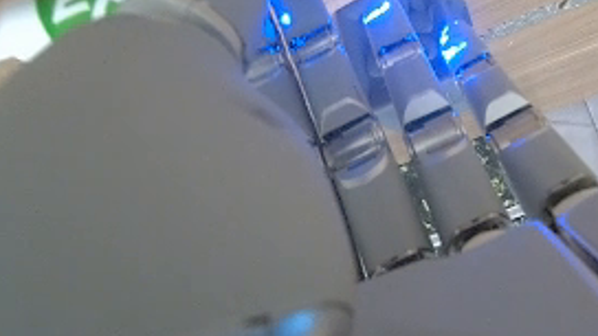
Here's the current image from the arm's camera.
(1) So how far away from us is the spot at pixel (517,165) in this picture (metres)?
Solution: I'd say 0.107 m.
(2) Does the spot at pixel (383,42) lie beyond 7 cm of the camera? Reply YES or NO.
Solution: YES
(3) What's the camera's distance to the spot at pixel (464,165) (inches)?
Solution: Its depth is about 4.6 in.
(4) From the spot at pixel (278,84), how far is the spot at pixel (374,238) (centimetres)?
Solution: It comes to 5.1 cm.
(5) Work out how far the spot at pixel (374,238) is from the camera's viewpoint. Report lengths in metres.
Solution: It's about 0.115 m away.
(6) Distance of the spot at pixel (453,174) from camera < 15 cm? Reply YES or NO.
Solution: YES
